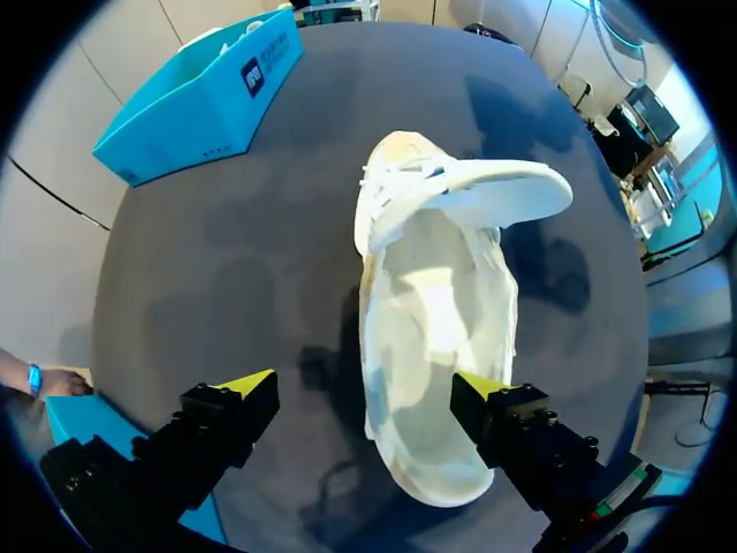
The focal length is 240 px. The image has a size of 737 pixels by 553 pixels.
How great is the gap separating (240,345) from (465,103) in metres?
0.447

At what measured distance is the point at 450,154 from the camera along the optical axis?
253 mm

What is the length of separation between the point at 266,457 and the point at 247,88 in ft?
1.465

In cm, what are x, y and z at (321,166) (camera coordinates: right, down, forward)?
(-5.1, -13.4, 25.5)

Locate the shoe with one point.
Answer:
(432, 346)

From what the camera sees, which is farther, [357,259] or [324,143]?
[324,143]

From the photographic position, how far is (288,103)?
295mm

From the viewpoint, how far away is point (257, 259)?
23.1 centimetres

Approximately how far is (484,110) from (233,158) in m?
0.383

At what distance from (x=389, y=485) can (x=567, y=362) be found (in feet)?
0.738

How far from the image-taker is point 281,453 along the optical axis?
0.601 feet

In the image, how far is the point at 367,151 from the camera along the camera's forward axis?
0.258 metres

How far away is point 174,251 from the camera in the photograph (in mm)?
241

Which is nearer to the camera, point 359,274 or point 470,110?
point 359,274

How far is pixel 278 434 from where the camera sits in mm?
188

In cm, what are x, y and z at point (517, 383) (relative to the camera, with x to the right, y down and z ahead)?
(14.7, 9.8, 19.0)

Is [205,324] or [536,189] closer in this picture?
[536,189]

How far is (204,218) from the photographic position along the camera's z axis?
0.817 ft
